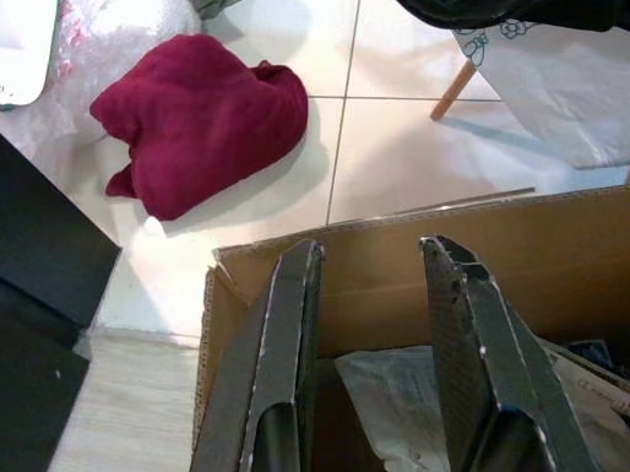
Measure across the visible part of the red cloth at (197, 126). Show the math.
Real size ≈ 24.1 cm
Opposite edges: (154, 49), (230, 184)
Size in pixels = √((230 − 154)² + (184 − 49)²) = 155 px
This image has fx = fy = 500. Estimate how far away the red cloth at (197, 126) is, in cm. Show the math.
Depth = focal length × real size ÷ size in pixels = 500 × 24.1 ÷ 155 = 77.7 cm
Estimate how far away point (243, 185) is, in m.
0.875
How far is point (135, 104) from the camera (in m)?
0.784
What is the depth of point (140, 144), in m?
0.824
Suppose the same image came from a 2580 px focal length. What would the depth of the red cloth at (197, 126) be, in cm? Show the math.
Depth = focal length × real size ÷ size in pixels = 2580 × 24.1 ÷ 155 = 401.1 cm
